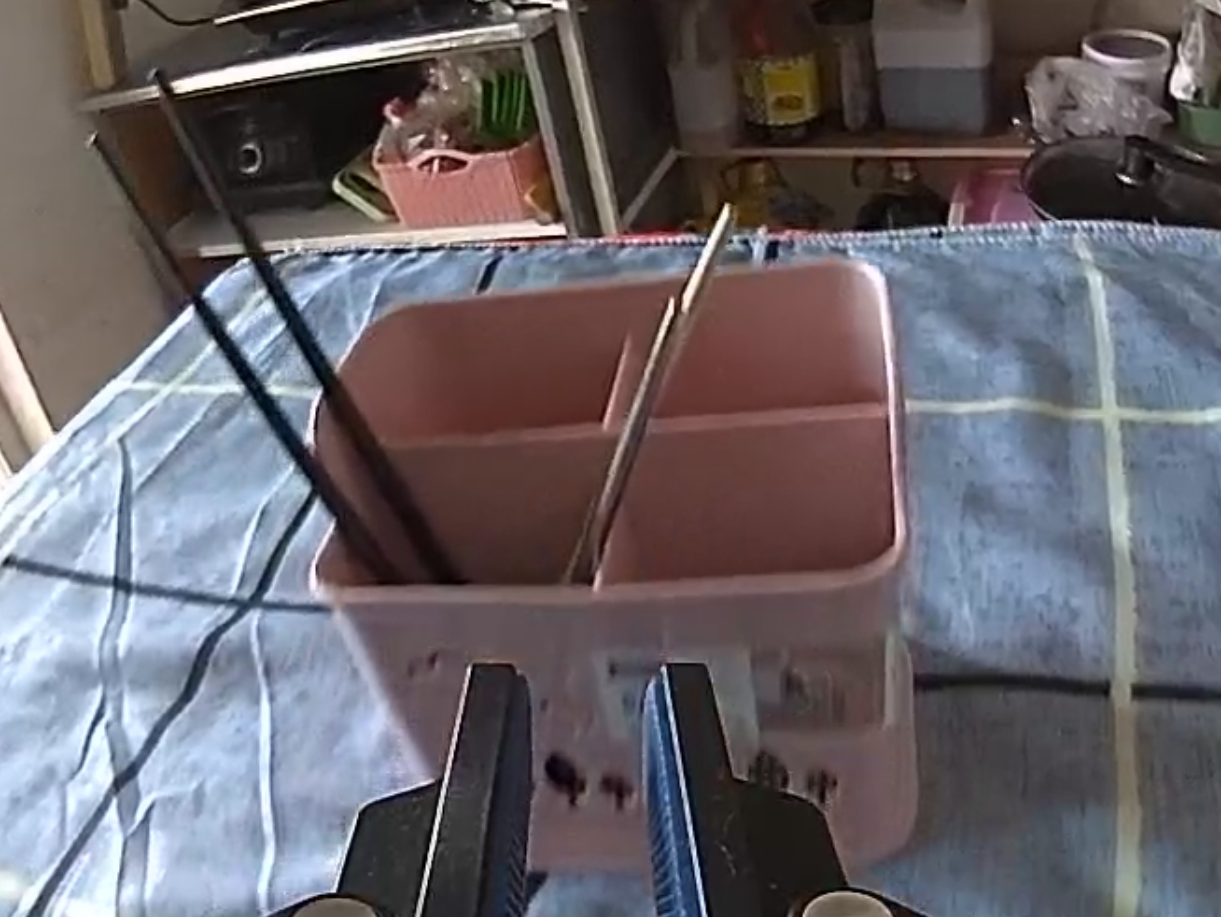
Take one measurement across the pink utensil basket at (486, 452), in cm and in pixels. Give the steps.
True size ~ 16.9 cm
Opposite edges: (602, 285), (621, 867)
Apparent size = sqrt((621 - 602)**2 + (867 - 285)**2) = 582 px
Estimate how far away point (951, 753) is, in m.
0.32
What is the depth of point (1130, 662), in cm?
33.3
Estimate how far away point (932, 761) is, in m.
0.33
